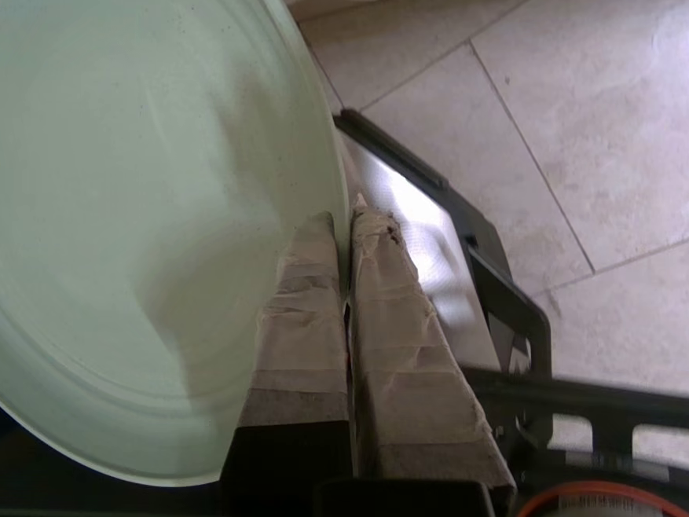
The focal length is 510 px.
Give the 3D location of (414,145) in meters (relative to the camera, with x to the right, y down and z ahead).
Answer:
(0.094, -0.154, 0.696)

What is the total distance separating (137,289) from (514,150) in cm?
55.9

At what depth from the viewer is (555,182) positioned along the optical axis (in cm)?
64.4

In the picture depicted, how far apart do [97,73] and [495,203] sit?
586 millimetres

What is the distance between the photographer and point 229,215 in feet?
0.574

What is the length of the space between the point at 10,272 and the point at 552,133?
1.964 feet

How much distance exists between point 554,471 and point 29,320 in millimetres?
248

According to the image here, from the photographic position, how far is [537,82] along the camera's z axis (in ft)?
2.016

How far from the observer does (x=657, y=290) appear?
0.641m

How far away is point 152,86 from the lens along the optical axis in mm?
164

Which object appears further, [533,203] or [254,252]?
[533,203]

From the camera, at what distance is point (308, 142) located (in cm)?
14.4

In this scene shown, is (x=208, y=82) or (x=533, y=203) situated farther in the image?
(x=533, y=203)

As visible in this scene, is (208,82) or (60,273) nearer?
(208,82)

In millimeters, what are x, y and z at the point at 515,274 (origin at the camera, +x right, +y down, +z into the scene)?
(229, 21, 701)

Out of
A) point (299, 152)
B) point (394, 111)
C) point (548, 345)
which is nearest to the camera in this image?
point (299, 152)

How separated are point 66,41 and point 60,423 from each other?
146 mm

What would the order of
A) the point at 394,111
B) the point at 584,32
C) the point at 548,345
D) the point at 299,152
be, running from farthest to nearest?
the point at 394,111 > the point at 584,32 > the point at 548,345 > the point at 299,152

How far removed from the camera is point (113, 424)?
7.76 inches

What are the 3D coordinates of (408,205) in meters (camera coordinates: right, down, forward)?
(0.058, -0.049, 0.471)

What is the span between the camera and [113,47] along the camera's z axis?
161 mm

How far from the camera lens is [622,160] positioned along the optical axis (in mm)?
609

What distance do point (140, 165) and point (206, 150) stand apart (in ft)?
0.101
